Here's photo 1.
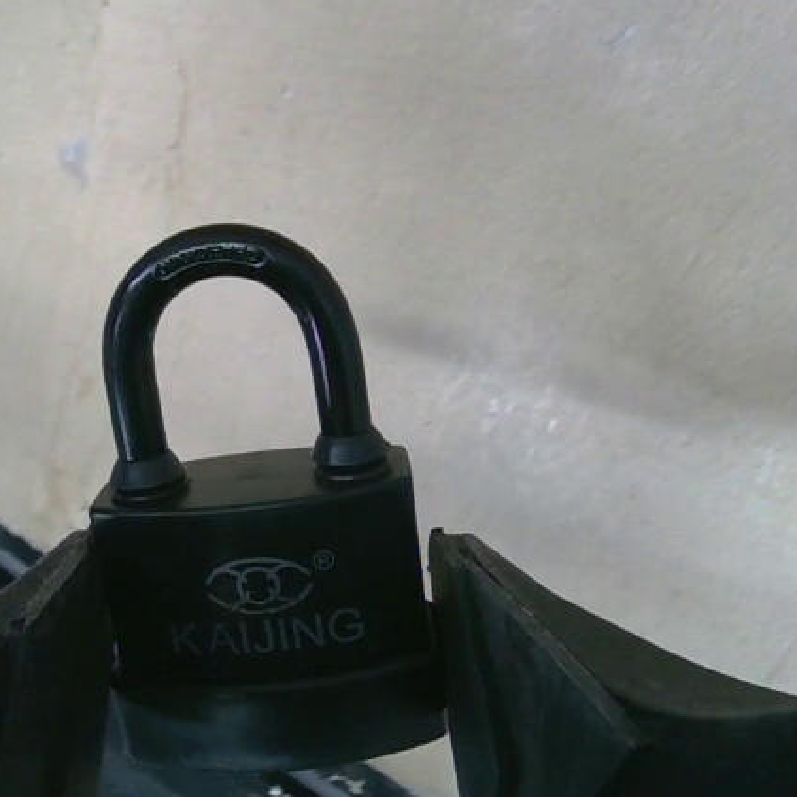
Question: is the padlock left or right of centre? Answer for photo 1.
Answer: Left.

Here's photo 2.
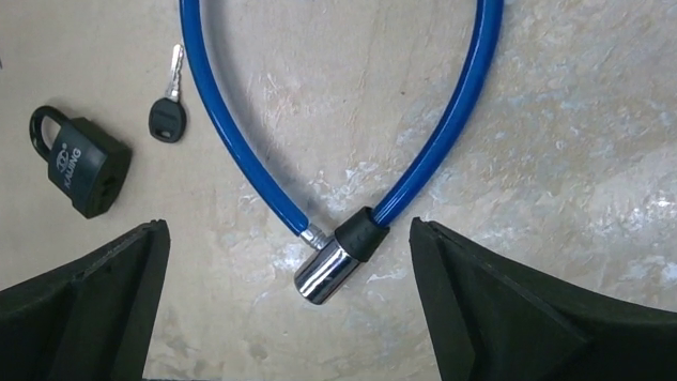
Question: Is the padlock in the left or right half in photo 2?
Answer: Left.

